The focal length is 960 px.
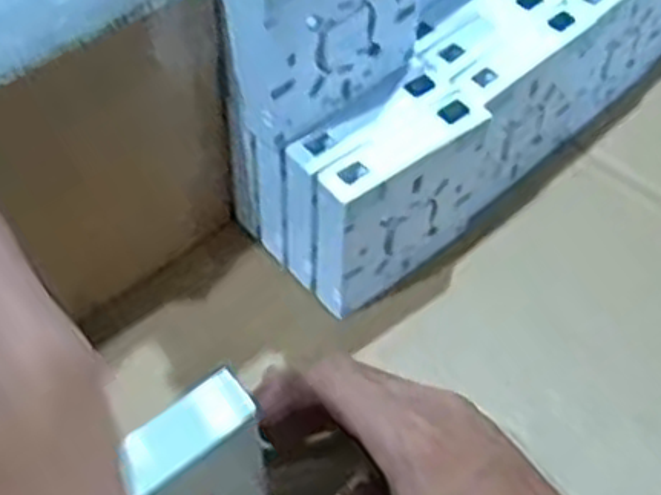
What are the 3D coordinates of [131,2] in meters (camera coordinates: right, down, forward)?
(-0.073, -0.091, 0.362)

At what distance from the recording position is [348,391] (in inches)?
14.41

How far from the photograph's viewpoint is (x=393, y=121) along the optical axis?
42.5 cm

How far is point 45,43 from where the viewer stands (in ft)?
1.13

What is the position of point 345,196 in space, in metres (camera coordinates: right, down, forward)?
(0.007, -0.021, 0.399)

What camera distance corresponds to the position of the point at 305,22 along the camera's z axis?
14.85 inches

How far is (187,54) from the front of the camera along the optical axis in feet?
1.29

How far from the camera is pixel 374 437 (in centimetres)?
35.6

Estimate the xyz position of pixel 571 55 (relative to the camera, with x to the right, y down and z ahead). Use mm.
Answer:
(121, -96, 478)

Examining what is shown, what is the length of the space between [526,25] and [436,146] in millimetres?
94

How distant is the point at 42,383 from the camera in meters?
0.20

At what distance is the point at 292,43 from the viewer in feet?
1.24

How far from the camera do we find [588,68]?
1.652 ft
